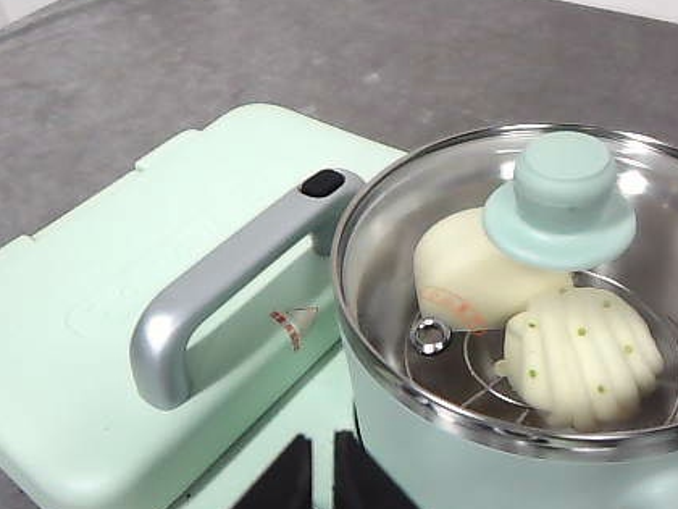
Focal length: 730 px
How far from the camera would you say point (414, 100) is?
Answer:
around 62.7 centimeters
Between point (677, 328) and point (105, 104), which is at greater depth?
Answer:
point (105, 104)
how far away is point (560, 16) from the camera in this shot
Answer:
around 71.0 centimeters
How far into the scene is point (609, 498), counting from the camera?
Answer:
around 22.4 centimeters
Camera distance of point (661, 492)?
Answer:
around 21.8 centimeters
